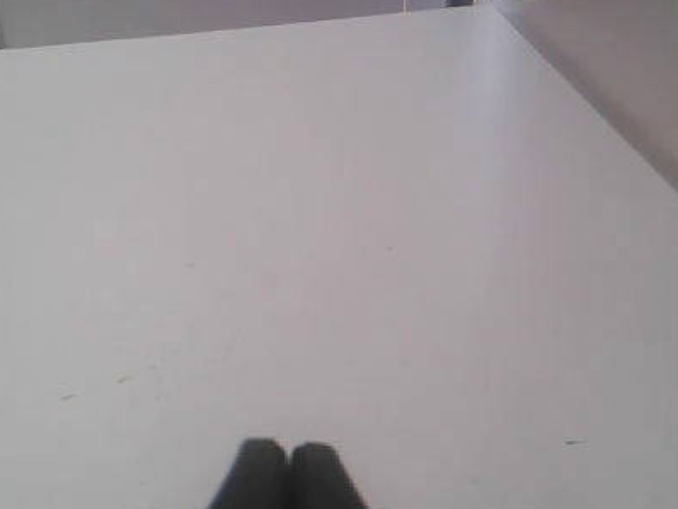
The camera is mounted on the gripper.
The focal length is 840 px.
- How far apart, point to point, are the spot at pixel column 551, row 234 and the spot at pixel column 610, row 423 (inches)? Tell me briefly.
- 5.5 inches or so.
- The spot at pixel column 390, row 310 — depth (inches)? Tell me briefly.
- Roughly 16.1 inches from the viewpoint.
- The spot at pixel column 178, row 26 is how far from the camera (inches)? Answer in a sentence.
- That's 45.7 inches.
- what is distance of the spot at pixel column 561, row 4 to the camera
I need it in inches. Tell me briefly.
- Roughly 29.1 inches.
